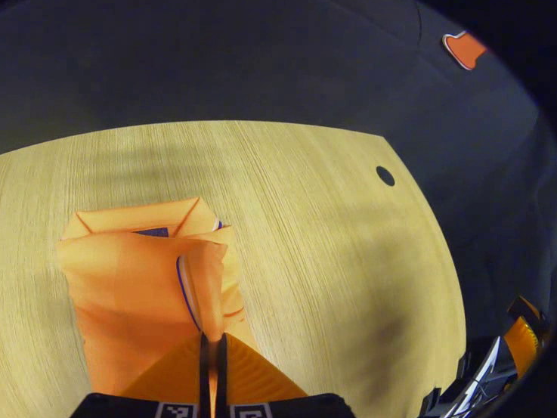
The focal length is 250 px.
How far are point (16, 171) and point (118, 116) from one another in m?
0.188

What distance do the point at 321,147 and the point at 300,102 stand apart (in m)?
0.100

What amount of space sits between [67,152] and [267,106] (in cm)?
32.4

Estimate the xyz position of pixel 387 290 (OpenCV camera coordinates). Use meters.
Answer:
(0.171, 0.127, 0.319)

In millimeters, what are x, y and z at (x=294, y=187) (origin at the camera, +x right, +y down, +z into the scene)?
(24, -34, 346)

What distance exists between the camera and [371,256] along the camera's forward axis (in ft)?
1.105

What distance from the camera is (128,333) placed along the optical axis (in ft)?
0.469

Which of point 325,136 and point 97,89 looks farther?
point 325,136

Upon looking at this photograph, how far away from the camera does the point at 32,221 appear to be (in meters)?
0.174

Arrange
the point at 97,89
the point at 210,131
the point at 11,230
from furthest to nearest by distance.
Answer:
the point at 210,131 > the point at 97,89 > the point at 11,230

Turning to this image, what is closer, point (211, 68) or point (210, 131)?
point (211, 68)

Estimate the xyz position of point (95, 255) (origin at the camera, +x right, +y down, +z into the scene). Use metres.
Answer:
(-0.159, 0.043, 0.164)

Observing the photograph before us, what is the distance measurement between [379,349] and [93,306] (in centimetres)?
35.3

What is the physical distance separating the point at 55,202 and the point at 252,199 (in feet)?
0.831

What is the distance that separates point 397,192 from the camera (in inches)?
18.19

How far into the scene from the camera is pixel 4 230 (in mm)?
148

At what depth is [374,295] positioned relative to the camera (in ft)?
0.998

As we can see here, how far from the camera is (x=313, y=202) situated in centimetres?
34.5

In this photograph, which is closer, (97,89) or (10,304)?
(10,304)

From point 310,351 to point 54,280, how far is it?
29.8 cm

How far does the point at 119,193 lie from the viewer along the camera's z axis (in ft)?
0.793

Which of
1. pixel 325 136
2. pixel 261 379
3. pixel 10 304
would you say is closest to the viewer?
pixel 261 379

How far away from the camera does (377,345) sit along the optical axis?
26.7cm
